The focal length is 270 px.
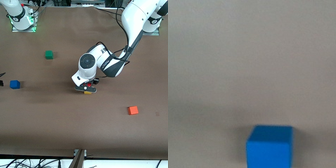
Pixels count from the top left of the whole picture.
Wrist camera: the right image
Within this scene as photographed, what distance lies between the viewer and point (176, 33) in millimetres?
339

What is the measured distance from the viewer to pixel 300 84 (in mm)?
321

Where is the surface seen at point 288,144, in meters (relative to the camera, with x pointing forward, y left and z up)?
(0.294, -0.040, -0.066)

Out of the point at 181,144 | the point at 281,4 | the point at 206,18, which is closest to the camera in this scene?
the point at 281,4

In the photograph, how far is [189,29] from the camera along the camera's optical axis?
334 mm

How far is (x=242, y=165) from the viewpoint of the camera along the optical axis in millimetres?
369

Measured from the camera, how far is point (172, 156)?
1.271 ft

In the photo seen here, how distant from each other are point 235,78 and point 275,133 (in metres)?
0.081

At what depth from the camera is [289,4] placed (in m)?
0.301

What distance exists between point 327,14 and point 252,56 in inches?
3.82

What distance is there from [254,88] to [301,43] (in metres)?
0.079

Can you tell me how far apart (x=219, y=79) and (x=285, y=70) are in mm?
82

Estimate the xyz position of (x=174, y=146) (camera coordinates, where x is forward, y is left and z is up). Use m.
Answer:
(0.382, 0.103, -0.085)

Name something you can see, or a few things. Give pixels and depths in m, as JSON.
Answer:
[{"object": "blue block", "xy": [270, 153], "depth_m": 0.299}]

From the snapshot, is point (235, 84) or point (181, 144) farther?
point (181, 144)

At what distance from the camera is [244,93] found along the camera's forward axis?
34.0cm

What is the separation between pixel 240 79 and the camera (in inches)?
13.25

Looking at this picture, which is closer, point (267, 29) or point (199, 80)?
point (267, 29)
